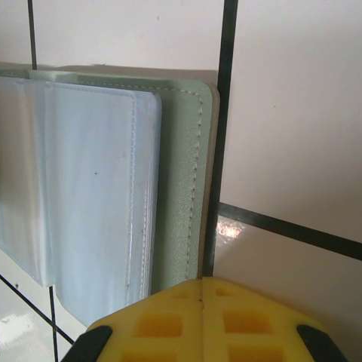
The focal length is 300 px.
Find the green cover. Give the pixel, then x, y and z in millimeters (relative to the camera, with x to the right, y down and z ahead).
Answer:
[185,189], at (1, 2, 85)

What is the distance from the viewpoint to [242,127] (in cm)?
7.6

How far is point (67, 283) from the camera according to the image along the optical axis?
12.9cm

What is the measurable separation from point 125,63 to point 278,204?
2.62 inches

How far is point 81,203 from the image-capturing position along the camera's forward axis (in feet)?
0.362

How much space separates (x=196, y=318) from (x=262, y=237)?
26 mm

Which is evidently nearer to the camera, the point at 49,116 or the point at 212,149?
the point at 212,149

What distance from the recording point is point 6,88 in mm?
134

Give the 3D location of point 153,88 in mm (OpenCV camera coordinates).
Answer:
(-8, -27, 88)

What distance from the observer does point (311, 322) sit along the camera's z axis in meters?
0.067

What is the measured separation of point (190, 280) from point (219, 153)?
0.038 metres

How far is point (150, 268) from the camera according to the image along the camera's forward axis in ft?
0.312

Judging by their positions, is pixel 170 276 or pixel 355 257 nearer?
pixel 355 257

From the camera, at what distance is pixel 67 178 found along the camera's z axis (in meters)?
0.114

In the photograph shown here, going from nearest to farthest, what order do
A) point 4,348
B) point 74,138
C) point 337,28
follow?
point 337,28 < point 74,138 < point 4,348

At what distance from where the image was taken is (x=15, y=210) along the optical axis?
15.1 centimetres

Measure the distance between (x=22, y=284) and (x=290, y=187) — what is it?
0.616ft

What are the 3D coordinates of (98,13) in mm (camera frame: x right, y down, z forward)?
(-28, -57, 103)
